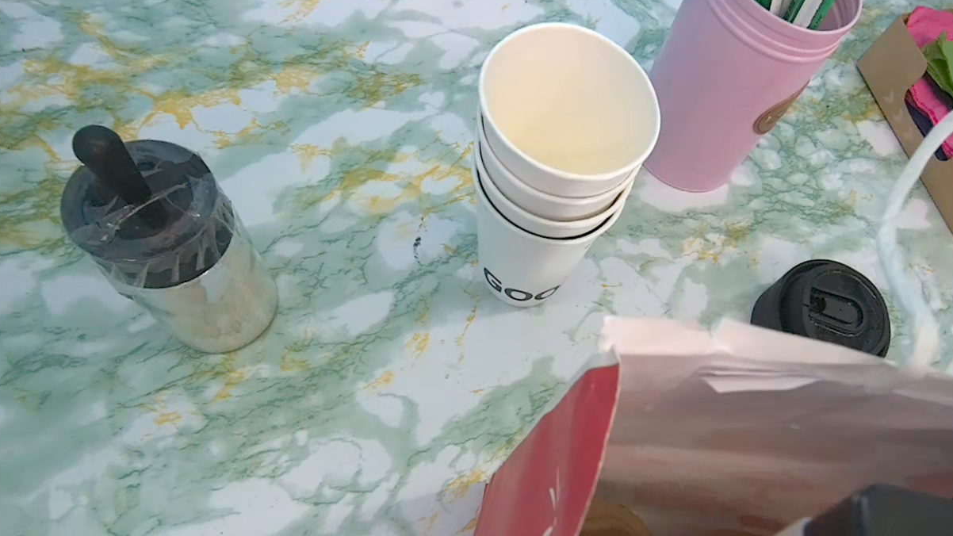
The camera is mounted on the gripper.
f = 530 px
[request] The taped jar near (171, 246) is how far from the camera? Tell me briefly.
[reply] In this image, the depth of the taped jar near (171, 246) is roughly 24.1 centimeters.
